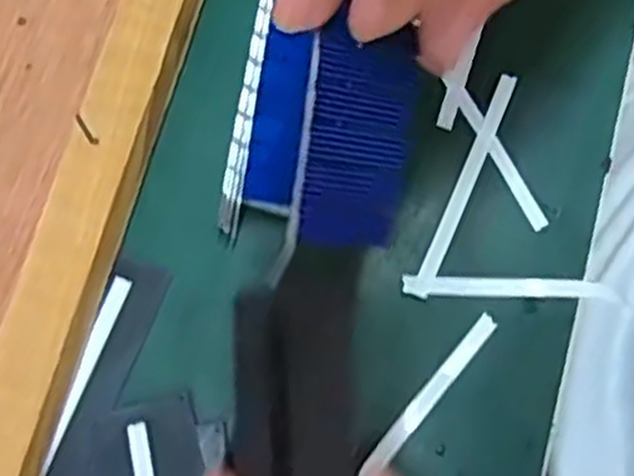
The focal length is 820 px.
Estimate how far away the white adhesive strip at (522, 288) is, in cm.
25.4
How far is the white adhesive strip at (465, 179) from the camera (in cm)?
26.2
